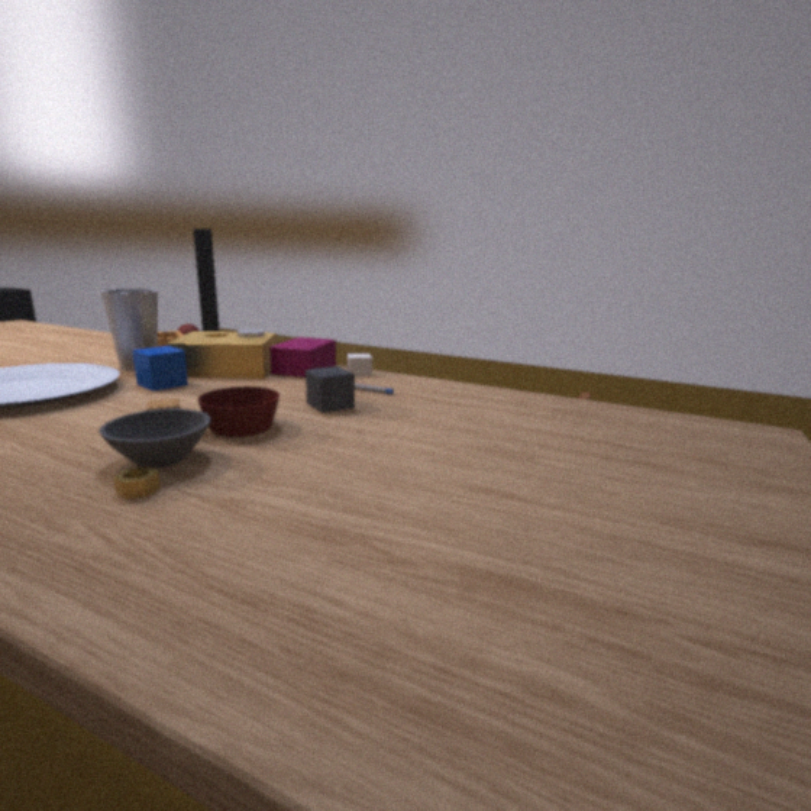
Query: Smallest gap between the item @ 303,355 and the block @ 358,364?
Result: ~32mm
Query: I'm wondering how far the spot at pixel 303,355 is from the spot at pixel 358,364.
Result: ~77mm
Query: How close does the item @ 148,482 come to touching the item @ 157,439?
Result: ~12mm
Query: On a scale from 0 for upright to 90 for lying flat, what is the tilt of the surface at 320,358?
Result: ~0°
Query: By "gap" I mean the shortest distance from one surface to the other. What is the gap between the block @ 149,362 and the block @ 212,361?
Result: ~8mm
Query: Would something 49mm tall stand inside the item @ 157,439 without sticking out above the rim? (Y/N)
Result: N
